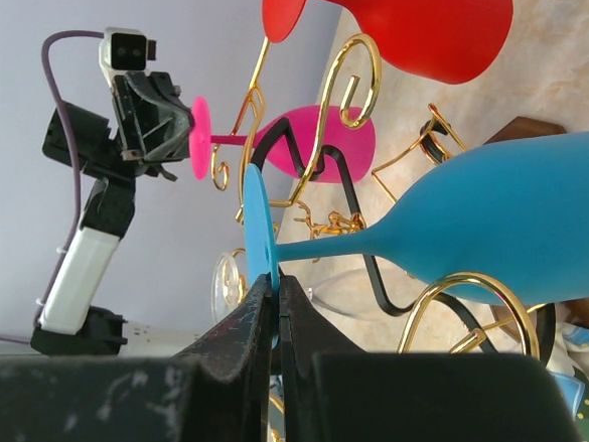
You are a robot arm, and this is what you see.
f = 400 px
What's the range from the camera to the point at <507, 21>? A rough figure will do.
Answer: 30 cm.
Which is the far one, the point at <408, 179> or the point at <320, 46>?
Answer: The point at <320, 46>.
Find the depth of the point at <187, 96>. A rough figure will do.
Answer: 81 cm.
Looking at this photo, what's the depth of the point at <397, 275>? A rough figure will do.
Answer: 54 cm.
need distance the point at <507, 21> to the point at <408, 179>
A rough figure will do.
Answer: 27 cm.
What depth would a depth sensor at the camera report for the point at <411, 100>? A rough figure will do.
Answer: 56 cm.
